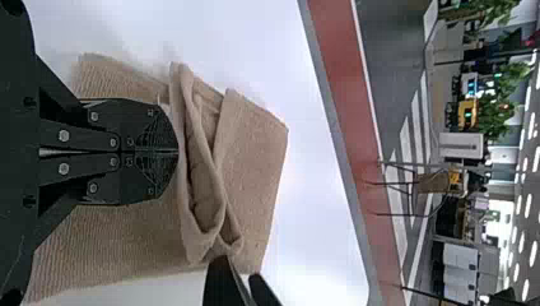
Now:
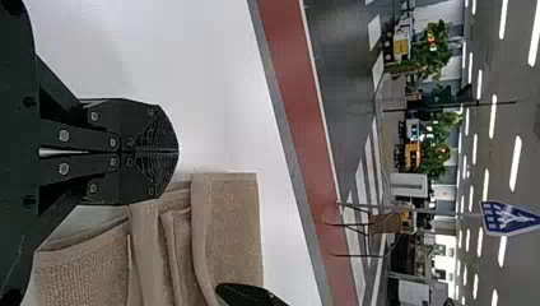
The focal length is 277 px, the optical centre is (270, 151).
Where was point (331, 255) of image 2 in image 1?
[372, 214]
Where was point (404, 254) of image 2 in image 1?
[451, 218]
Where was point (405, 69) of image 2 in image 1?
[464, 14]
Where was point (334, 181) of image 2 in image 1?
[376, 140]
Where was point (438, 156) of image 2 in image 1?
[499, 113]
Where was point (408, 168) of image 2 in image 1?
[461, 128]
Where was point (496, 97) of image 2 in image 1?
out of view
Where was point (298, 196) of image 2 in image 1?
[338, 154]
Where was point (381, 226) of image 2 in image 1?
[427, 185]
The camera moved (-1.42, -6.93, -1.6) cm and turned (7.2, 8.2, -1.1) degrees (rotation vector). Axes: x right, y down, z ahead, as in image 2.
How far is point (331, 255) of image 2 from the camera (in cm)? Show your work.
Same point in image 1: (372, 214)
Lens distortion: small
Without the rotation = (372, 214) rotated by (-7.2, -8.2, 1.1) degrees = (330, 250)
Shift in y = 250 - 255 = -5 px, too small to triangulate
Estimated depth: about 349.7 cm
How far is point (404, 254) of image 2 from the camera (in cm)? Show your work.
Same point in image 1: (451, 218)
Lens distortion: small
Without the rotation = (451, 218) rotated by (-7.2, -8.2, 1.1) degrees = (403, 252)
Shift in y = 252 - 254 = -2 px, too small to triangulate
Estimated depth: about 883.2 cm
